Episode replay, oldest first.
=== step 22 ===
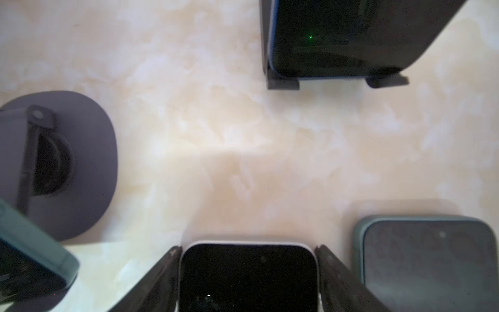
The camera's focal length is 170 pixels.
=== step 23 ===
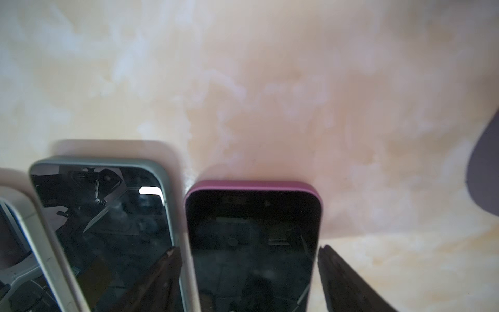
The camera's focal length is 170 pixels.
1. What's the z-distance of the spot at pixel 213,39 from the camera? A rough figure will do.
0.07m
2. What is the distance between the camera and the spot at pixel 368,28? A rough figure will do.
0.07m
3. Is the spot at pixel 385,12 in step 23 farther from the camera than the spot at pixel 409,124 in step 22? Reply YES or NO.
NO
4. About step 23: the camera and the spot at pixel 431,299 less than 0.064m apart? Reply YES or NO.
NO
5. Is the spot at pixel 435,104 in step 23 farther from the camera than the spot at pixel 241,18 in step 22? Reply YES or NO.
NO
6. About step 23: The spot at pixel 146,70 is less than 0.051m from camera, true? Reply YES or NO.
NO
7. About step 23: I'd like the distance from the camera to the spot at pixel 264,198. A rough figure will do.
0.09m
